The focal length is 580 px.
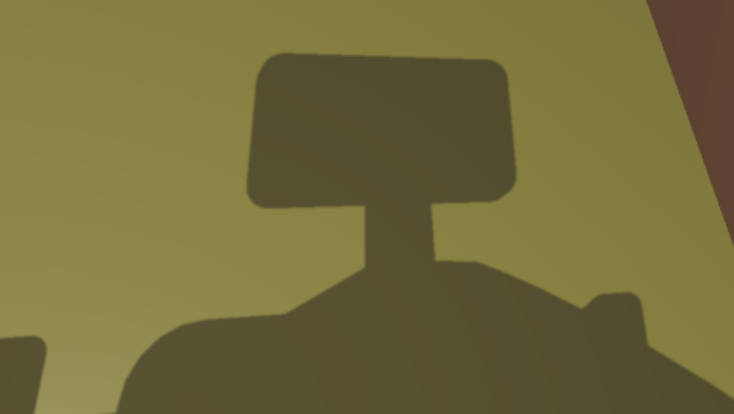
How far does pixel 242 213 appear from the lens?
0.14 m

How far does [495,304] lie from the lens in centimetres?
15.1

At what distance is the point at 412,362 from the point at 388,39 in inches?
3.69

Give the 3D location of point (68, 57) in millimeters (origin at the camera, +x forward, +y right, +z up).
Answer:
(143, -76, 38)

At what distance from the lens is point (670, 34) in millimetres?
376

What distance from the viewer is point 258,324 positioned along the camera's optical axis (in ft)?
0.43

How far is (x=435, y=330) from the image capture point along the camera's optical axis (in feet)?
0.47

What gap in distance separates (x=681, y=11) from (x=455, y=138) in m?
0.28

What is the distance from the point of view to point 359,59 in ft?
0.55

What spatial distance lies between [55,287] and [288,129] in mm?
67

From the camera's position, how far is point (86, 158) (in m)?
0.14

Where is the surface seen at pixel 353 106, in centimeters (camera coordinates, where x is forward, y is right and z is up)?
(16.1, -0.4, 2.8)

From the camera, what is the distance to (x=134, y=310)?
0.13 meters

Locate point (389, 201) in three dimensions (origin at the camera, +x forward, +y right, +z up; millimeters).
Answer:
(153, 6, 1)

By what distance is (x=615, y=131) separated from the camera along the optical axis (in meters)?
0.18

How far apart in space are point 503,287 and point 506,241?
0.51 inches
